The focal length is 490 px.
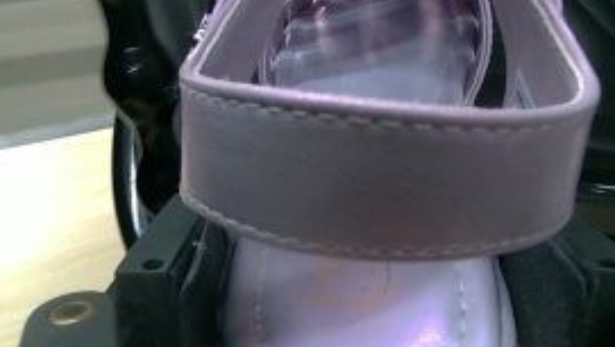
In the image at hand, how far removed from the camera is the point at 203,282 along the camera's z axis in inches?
3.06

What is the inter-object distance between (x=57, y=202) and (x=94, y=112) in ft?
3.614

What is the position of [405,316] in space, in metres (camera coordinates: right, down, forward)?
(0.016, 0.023, 0.078)

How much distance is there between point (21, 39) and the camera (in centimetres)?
121.8

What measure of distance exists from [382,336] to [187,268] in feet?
0.104

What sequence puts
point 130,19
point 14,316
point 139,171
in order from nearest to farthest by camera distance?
point 130,19 → point 139,171 → point 14,316

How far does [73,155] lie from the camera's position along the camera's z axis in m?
0.428

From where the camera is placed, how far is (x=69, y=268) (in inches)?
12.19

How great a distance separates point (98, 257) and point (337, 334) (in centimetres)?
28.1

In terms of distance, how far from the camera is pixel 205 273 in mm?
79

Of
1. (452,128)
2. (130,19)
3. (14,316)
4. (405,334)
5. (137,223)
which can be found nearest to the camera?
(452,128)

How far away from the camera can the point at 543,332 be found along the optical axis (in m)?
0.078

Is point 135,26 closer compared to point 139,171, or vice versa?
point 135,26

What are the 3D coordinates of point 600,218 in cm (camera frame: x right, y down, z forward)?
(10.8, 1.7, 17.9)

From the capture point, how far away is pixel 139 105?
0.107 metres

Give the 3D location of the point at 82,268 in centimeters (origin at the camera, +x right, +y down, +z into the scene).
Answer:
(-14.2, 6.0, 30.9)

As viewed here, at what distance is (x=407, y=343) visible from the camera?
75mm

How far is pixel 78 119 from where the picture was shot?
1360 mm

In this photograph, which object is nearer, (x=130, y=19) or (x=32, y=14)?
(x=130, y=19)

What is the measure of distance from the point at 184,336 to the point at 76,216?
12.63 inches

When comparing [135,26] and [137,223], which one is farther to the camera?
[137,223]
